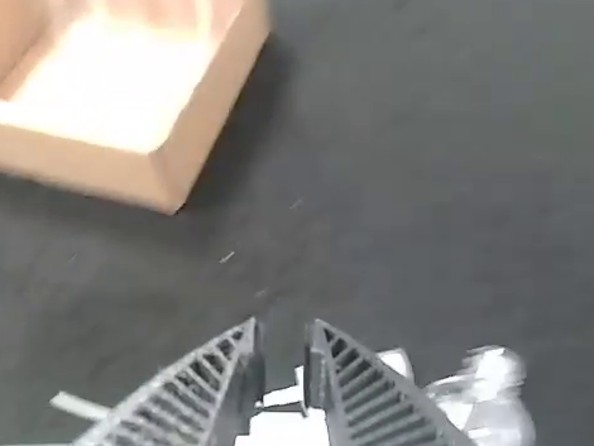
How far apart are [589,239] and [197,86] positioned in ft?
0.654

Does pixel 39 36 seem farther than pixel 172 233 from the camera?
Yes

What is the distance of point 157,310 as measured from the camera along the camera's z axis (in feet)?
0.876

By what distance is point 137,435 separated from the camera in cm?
9.2

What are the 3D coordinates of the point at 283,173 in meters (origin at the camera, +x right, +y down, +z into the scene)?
(-0.007, -0.026, 0.298)

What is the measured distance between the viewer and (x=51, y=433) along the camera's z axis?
0.245 m

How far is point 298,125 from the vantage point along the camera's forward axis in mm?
312

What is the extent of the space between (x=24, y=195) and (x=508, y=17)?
288 mm

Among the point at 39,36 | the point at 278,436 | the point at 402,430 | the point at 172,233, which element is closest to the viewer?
the point at 402,430

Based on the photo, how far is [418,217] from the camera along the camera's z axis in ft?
0.914

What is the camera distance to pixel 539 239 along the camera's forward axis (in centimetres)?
26.8

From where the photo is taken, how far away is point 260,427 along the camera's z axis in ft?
0.774

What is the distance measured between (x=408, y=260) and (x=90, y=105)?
0.655 feet

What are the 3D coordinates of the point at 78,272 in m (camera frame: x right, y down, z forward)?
(-0.106, 0.024, 0.280)

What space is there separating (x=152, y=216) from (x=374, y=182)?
0.374ft

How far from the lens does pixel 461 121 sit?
30.4 centimetres

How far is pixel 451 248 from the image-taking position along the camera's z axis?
27.0 centimetres

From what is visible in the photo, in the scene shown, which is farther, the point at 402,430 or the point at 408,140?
the point at 408,140

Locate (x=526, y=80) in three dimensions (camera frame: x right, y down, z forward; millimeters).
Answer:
(125, -78, 314)

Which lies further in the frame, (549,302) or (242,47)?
(242,47)

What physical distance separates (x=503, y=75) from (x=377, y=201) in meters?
0.106

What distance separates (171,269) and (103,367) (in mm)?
53

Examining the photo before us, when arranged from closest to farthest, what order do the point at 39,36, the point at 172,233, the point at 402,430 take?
the point at 402,430 → the point at 172,233 → the point at 39,36
